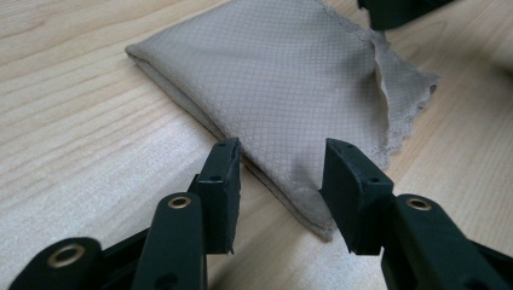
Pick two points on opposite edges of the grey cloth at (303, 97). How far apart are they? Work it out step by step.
Real span ≈ 12.1 cm
Endpoints: (199, 16), (386, 163)
Apparent span = √((386 - 199)² + (163 - 16)²) = 238 px
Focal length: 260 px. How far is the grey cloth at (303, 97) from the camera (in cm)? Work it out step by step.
Distance = focal length × real span / apparent span = 260 × 12.1 / 238 = 13.2 cm
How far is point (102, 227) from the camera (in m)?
0.09
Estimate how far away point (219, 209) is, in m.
0.07
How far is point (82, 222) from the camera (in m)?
0.09
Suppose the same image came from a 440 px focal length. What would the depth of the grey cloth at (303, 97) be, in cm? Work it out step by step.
Distance = focal length × real span / apparent span = 440 × 12.1 / 238 = 22.4 cm
